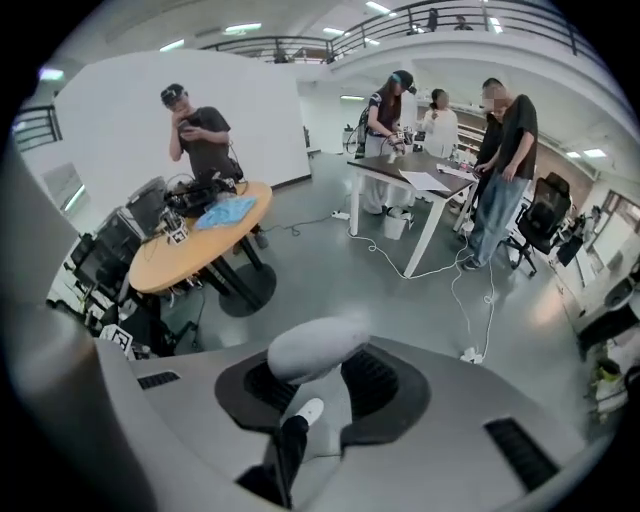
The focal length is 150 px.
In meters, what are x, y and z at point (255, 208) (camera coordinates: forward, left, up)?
(0.699, 0.331, 0.252)

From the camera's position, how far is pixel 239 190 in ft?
3.100

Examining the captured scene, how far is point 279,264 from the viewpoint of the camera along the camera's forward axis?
1507 mm

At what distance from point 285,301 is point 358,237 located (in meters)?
1.024

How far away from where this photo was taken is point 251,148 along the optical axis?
2193 mm

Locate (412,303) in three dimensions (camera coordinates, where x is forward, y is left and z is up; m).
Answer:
(1.076, -0.714, -0.350)

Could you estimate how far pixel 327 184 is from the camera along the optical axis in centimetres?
279.5

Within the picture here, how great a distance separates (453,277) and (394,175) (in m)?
1.092

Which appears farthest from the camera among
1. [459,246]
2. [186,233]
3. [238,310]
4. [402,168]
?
[459,246]

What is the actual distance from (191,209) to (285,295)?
928 mm

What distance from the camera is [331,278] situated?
1327 mm

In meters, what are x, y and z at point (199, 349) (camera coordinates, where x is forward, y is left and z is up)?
(0.955, 1.027, -0.757)

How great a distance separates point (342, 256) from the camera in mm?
1492

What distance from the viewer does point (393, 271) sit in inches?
51.19

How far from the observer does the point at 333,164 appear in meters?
3.807

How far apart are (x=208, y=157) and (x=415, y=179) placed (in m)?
1.509

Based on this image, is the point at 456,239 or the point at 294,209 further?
the point at 294,209

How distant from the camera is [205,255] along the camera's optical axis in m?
0.501

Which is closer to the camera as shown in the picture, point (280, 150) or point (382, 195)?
point (382, 195)

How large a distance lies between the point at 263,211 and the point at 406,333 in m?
1.186

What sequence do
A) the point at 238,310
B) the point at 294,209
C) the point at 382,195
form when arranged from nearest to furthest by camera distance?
the point at 238,310, the point at 382,195, the point at 294,209

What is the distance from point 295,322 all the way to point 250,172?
2.722 meters

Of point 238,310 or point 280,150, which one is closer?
point 238,310
